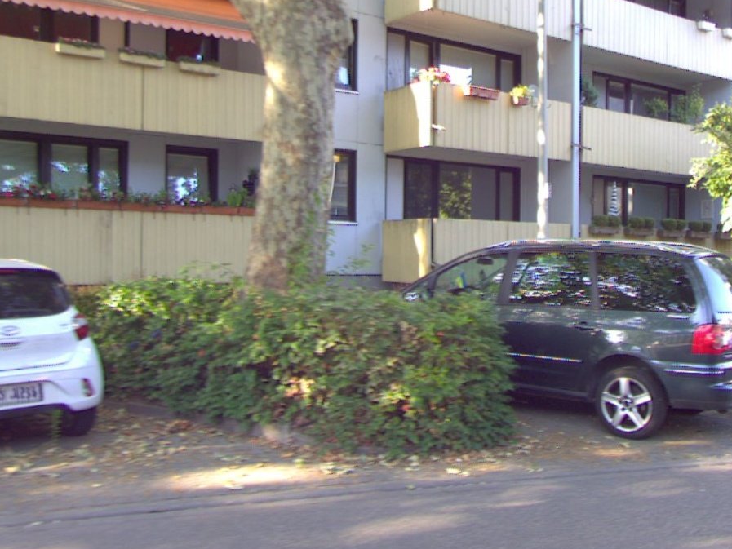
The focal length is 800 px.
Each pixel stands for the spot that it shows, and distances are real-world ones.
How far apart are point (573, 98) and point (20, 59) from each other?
478 inches

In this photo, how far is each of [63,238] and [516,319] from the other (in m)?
9.36

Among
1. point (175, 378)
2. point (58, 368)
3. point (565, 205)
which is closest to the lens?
point (58, 368)

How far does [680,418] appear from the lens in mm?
8314

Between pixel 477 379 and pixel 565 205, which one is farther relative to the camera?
pixel 565 205

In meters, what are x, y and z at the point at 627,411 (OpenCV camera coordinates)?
(2.40, 1.21, 7.37)

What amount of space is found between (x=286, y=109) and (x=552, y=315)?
3.23 m

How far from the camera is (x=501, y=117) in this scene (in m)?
17.7

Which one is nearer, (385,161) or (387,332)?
(387,332)

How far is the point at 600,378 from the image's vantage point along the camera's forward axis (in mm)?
7662

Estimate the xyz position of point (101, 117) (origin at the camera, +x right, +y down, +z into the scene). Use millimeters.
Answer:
(-4769, -2742, 14557)

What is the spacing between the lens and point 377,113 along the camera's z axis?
58.8ft

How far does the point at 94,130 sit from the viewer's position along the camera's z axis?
14499mm

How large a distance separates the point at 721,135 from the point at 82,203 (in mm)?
14072

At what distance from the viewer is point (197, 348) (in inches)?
298

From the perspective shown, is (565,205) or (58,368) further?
(565,205)

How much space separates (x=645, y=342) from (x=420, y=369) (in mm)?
2107

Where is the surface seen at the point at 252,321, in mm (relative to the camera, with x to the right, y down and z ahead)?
(-1022, 403, 7274)

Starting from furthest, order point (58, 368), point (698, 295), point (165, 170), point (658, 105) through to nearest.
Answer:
point (658, 105) → point (165, 170) → point (698, 295) → point (58, 368)

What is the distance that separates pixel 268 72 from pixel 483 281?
12.3 feet

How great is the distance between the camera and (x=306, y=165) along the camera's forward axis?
26.3ft

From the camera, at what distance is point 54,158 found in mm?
16084

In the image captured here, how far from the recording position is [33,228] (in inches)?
550
